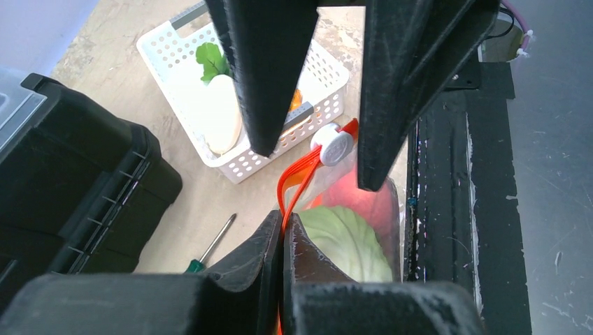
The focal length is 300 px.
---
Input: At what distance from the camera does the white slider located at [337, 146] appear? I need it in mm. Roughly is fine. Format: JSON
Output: {"result_mm": 120}
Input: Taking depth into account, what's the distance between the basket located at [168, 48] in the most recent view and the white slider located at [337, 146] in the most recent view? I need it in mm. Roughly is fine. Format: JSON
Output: {"result_mm": 491}
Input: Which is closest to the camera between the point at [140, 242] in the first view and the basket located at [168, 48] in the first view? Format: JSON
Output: {"result": "point at [140, 242] in the first view"}
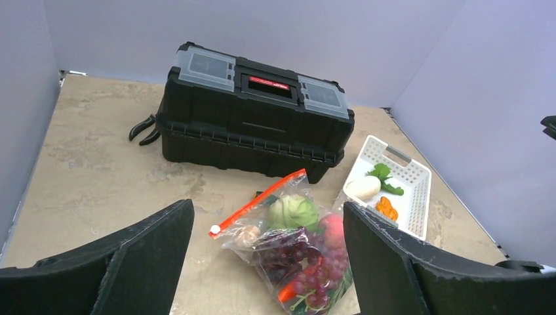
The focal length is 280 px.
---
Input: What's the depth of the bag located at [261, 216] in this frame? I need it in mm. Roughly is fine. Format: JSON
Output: {"result_mm": 530}
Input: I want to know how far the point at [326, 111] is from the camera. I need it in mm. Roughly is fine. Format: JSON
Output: {"result_mm": 605}
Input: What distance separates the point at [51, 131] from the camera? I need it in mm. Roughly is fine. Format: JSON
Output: {"result_mm": 594}
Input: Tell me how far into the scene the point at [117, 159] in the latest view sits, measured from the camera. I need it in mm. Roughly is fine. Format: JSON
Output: {"result_mm": 599}
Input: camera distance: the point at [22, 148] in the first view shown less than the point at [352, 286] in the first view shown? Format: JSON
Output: {"result": false}
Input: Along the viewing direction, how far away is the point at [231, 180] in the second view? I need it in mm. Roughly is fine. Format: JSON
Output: {"result_mm": 660}
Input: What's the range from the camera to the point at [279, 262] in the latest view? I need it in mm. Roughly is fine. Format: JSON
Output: {"result_mm": 471}
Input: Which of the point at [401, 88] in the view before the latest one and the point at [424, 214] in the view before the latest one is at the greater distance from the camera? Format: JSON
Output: {"result": "point at [424, 214] in the view before the latest one"}
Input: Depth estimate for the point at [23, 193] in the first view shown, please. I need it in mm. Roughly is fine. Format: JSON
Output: {"result_mm": 254}
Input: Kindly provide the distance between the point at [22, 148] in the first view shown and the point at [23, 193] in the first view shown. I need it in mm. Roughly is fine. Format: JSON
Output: {"result_mm": 40}
